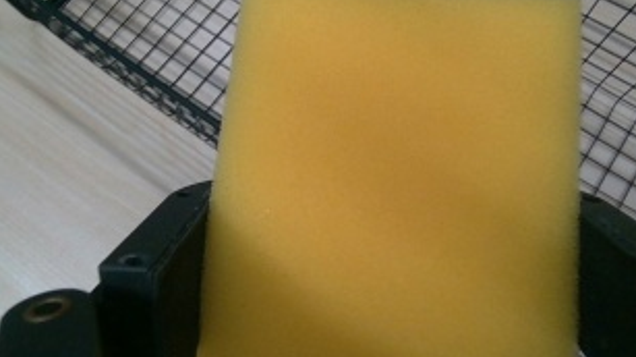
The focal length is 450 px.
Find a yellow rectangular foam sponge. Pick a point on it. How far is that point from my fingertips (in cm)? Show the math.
Where the fingertips would meet: pixel (370, 200), depth ≈ 11.2 cm
Yellow rectangular foam sponge: pixel (394, 196), depth ≈ 8.1 cm
Ahead = object depth - fingertip depth = 8.1 - 11.2 = -3.1 cm
Right of the fingertips ≈ 0.2 cm
Down from the fingertips ≈ -0.3 cm
Distance = √(ahead² + right² + down²) = √((-3.1)² + 0.2² + (-0.3)²) = 3.1 cm
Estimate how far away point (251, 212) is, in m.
0.082
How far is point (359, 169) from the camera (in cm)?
8.2
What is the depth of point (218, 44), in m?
0.262
